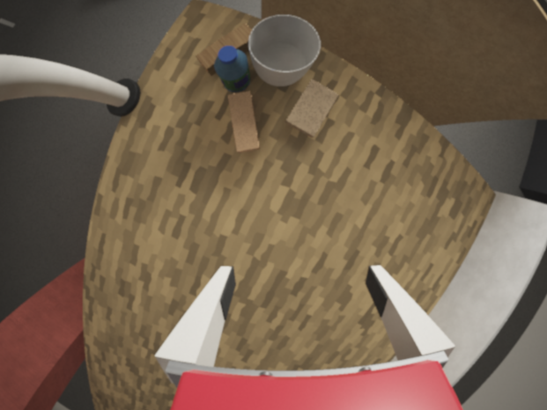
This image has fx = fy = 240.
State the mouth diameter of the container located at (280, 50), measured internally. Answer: 12.0 centimeters.
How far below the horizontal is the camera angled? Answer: 79 degrees.
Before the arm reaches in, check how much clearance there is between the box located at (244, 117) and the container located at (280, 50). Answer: 3.8 centimeters.
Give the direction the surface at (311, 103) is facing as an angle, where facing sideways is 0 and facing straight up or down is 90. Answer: 90 degrees.
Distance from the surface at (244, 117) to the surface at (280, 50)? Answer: 18.2 centimeters.
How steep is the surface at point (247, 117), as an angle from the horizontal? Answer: 0 degrees.
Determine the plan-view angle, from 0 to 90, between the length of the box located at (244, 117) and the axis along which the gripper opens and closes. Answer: 81 degrees.
